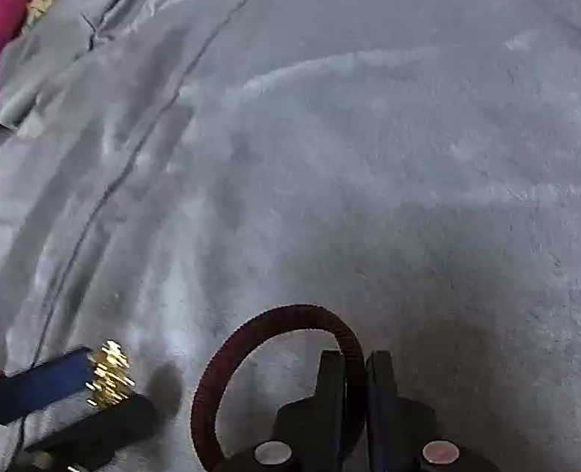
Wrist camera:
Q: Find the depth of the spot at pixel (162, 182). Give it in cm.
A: about 28 centimeters
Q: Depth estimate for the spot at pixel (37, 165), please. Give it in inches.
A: about 15 inches
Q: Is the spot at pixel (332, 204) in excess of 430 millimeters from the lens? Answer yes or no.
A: no
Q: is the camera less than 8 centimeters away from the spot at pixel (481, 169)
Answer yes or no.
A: no
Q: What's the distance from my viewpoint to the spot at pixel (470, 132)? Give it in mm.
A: about 200 millimeters
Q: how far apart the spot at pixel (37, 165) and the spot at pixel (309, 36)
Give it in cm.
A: about 27 centimeters
